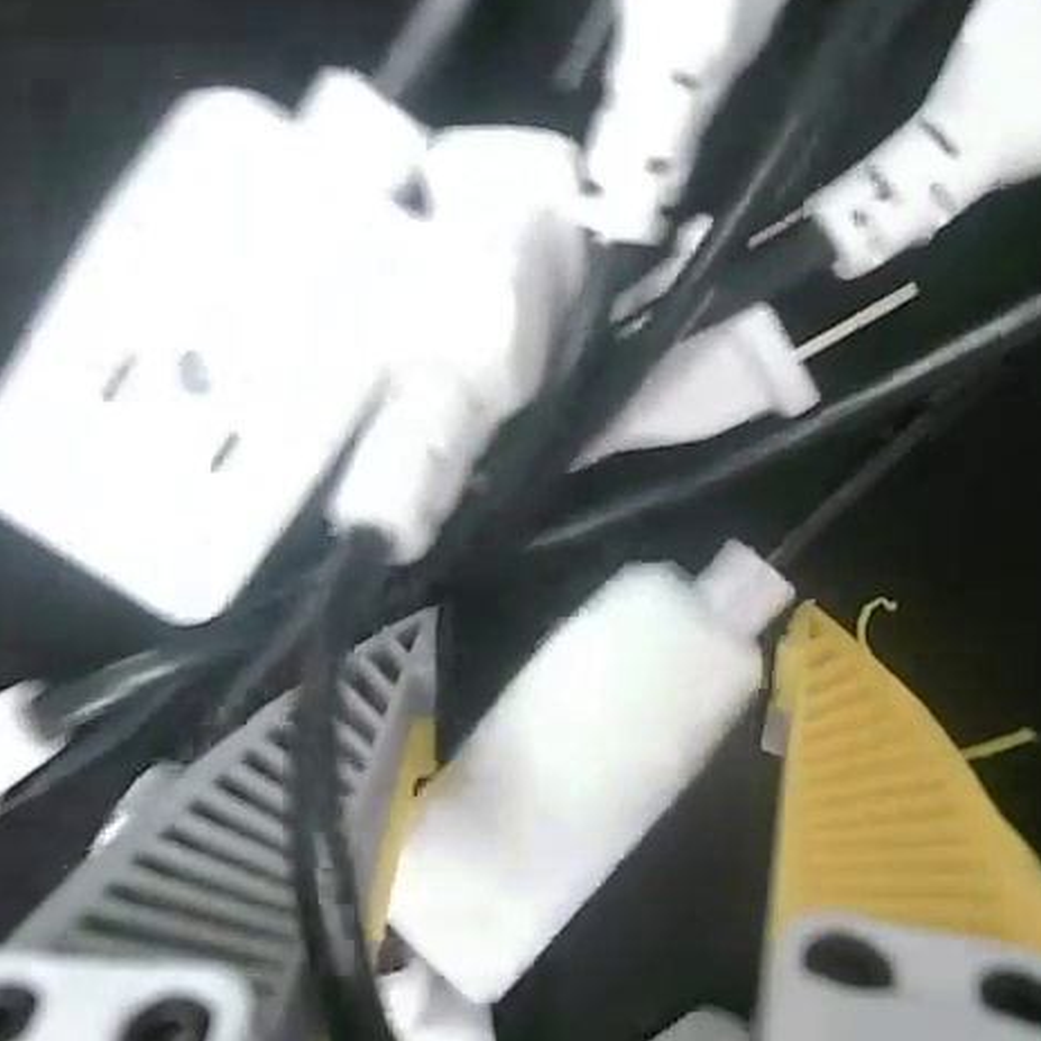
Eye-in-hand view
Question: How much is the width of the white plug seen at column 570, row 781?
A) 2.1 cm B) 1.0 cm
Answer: A

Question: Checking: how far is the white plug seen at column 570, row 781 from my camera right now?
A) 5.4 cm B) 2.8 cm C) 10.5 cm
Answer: C

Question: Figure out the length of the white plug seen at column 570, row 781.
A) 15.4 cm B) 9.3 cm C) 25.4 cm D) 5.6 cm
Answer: D

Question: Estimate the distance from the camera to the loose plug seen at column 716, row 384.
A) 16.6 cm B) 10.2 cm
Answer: B

